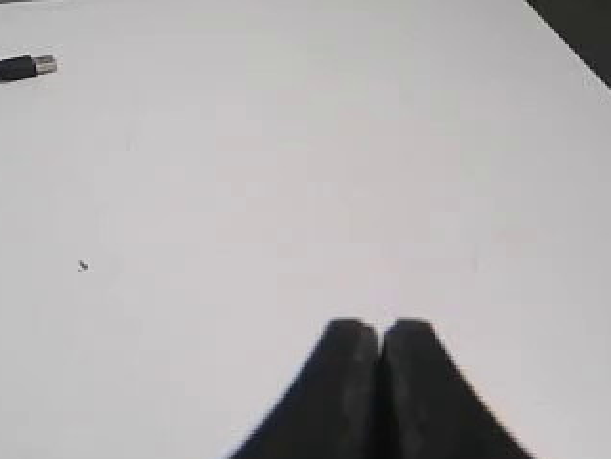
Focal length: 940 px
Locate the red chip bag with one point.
no red chip bag in view
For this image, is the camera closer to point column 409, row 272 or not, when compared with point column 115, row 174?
yep
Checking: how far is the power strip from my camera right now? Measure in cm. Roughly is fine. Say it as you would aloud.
not in view
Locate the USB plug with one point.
column 20, row 69
